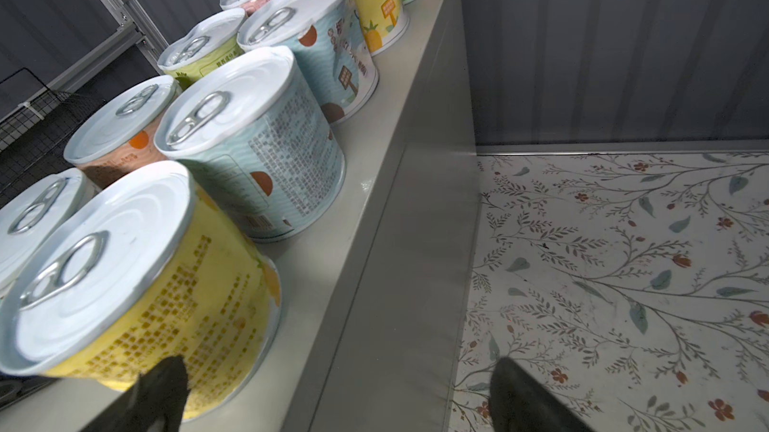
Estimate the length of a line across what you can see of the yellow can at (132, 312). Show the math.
Physical size: about 9.1 cm
Opposite edges: (57, 230), (217, 406)
Apparent size = sqrt((217 - 57)^2 + (406 - 230)^2) = 238 px
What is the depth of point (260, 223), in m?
0.158
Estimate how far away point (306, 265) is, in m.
0.150
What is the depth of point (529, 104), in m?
0.542
